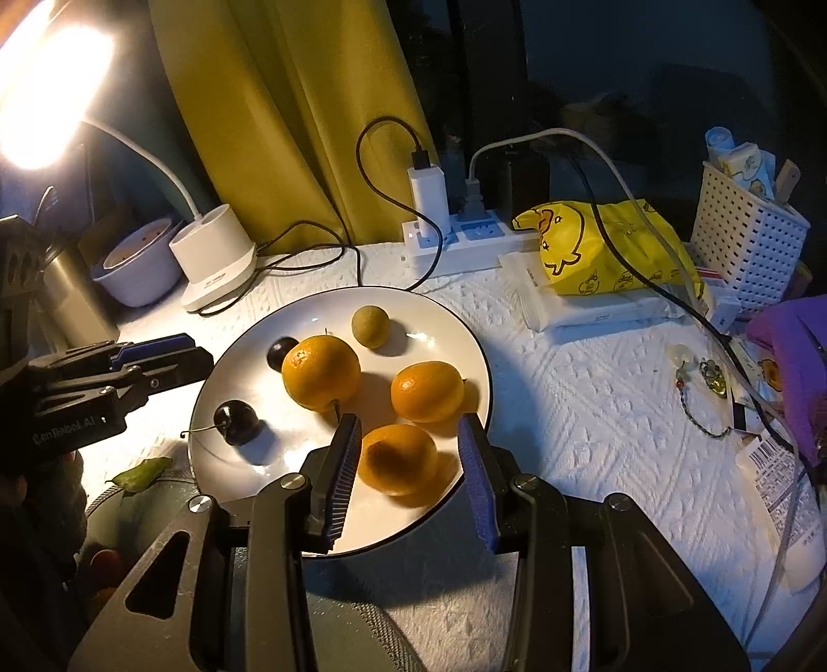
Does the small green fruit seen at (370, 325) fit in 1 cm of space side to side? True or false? false
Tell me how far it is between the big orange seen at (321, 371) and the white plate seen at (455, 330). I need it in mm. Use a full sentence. The distance of the big orange seen at (321, 371) from the white plate seen at (455, 330) is about 79 mm.
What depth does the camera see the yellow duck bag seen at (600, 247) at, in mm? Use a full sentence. In camera coordinates, the yellow duck bag seen at (600, 247) has a depth of 167 mm.
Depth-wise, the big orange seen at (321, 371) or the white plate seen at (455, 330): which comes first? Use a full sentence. Weighing the big orange seen at (321, 371) against the white plate seen at (455, 330) for camera distance, the nearer is the big orange.
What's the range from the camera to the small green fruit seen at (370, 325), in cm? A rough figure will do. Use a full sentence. The small green fruit seen at (370, 325) has a depth from the camera of 20 cm.
